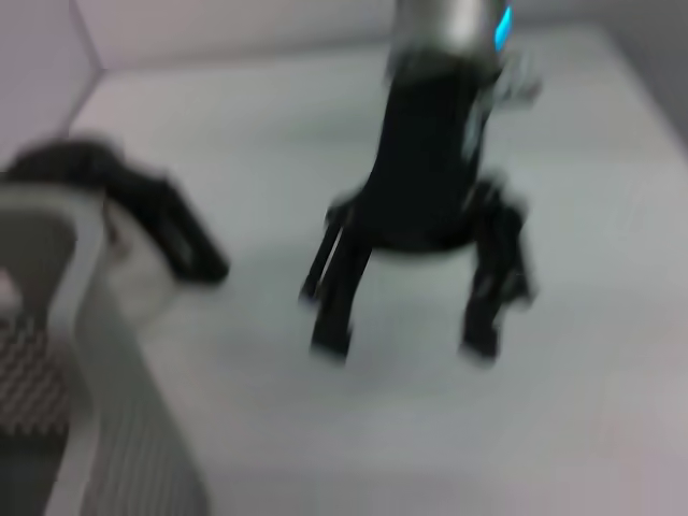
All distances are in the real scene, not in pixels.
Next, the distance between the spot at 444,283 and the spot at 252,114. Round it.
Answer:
~32 cm
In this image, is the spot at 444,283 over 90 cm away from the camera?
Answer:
no
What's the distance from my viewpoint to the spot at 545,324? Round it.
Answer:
~41 cm
